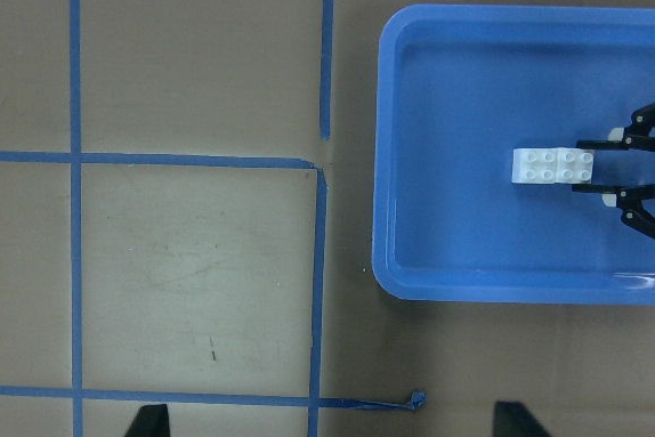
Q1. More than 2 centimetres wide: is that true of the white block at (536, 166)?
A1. yes

